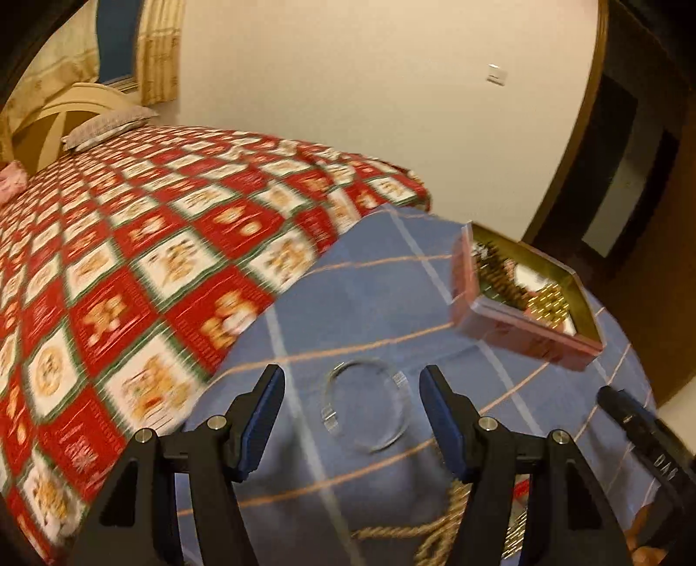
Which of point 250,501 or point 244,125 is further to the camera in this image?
point 244,125

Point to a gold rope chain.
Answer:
(435,527)

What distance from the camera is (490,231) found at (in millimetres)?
302

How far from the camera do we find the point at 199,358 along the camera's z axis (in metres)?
0.186

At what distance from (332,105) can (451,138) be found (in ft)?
2.280

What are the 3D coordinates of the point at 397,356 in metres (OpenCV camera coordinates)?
(0.038, 0.045, 0.208)

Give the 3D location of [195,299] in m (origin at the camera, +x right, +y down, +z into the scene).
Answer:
(-0.141, 0.000, 0.214)

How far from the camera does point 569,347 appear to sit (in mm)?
206

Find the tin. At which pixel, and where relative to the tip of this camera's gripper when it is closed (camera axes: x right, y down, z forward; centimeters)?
(522, 322), offset (15.6, -1.4, 7.5)

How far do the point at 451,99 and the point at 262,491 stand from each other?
147.7cm

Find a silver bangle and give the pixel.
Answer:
(329, 416)

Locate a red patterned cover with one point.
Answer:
(152, 261)

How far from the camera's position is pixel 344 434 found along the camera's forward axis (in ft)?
0.511

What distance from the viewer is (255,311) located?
0.229 m

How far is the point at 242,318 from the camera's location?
221 millimetres

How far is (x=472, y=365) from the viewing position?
216 mm

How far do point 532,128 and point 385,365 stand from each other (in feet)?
4.465

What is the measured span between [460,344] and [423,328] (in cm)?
3.9

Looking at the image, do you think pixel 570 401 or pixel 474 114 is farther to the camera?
pixel 474 114

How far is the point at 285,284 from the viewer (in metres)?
0.258

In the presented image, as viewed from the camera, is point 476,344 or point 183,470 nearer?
point 183,470
